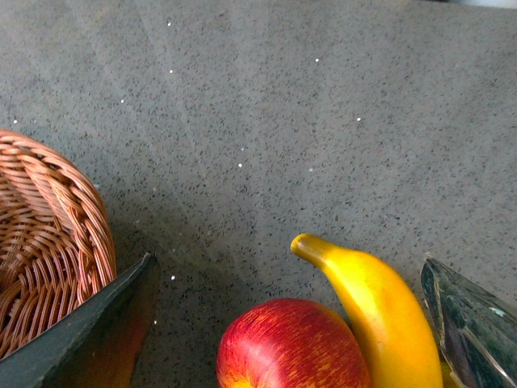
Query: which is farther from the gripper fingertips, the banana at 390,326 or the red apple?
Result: banana
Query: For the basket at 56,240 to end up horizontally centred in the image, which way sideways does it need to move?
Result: right
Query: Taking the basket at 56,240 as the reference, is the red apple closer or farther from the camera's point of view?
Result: closer
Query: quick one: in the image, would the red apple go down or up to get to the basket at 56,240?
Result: up
